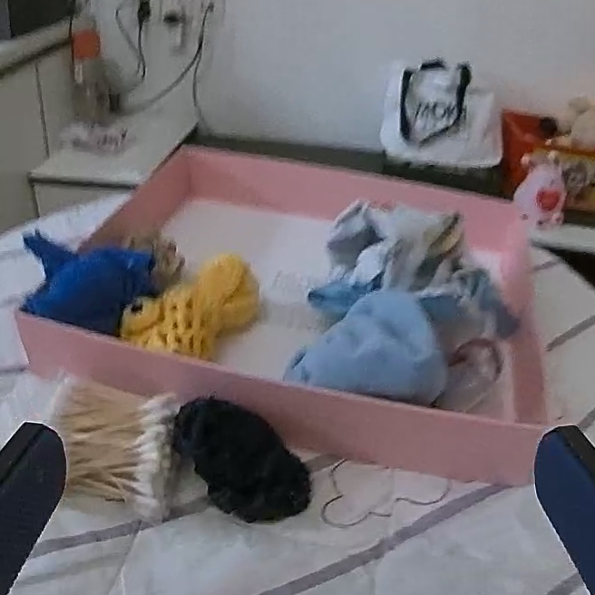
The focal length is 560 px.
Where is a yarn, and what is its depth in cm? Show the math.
Location: (249, 473)
Opposite edges: (188, 402), (287, 517)
Size in the image = sqrt((287 - 188)^2 + (517 - 402)^2) = 152 px
Real size ≈ 7.0 cm
Distance from the camera = focal length * real size / size in the image = 560 * 7.0 / 152 = 25.8 cm
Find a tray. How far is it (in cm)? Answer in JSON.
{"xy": [269, 212], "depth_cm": 48.1}
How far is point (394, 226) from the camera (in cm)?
30.3
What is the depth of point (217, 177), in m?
0.48
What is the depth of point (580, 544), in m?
0.08
